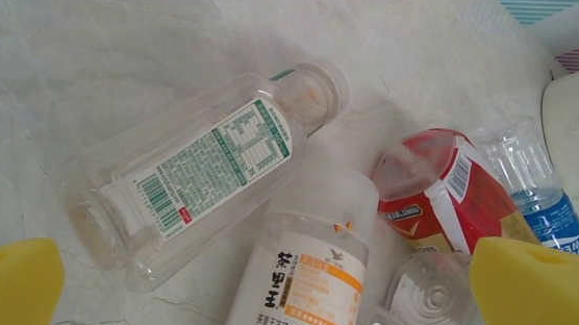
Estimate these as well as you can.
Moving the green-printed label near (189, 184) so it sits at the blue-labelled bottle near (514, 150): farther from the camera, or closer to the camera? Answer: Farther
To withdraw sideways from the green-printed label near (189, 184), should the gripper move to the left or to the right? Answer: Right
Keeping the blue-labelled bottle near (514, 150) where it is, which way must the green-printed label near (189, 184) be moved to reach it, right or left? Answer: Right
